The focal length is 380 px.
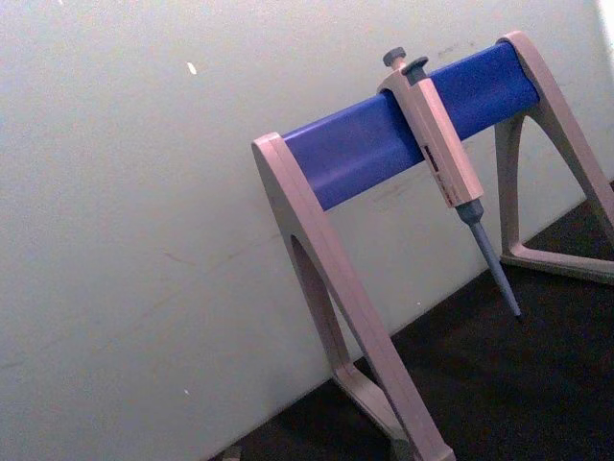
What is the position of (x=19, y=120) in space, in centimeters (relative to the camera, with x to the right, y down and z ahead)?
(-23.0, -8.3, 29.8)

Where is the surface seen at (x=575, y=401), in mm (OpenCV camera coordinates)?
(158, 105, 222)

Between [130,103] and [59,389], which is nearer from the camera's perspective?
[130,103]

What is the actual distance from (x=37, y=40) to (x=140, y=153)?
10.8 centimetres

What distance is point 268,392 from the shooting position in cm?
41.9

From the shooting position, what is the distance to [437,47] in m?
0.40

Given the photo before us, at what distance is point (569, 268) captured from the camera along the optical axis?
313 millimetres

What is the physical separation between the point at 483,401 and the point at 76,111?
379 mm

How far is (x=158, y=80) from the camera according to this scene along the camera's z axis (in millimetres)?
324

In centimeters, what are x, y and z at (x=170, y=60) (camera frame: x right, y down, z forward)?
(-11.9, -14.1, 32.3)

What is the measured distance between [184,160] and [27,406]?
272 mm

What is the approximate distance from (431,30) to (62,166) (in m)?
0.38

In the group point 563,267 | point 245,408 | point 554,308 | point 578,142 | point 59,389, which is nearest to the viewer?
point 578,142

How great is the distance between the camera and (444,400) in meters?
0.26

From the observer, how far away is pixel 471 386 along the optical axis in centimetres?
26.6

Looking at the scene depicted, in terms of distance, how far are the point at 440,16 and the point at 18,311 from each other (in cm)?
49.8

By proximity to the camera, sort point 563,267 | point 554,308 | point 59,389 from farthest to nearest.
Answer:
point 59,389
point 563,267
point 554,308

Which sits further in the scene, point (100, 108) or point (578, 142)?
point (100, 108)

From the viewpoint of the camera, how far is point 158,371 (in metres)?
0.38

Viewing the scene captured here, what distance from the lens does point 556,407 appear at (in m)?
0.22

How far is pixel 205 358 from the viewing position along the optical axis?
39.4cm

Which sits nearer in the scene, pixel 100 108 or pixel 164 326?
pixel 100 108

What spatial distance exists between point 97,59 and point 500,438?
396 millimetres
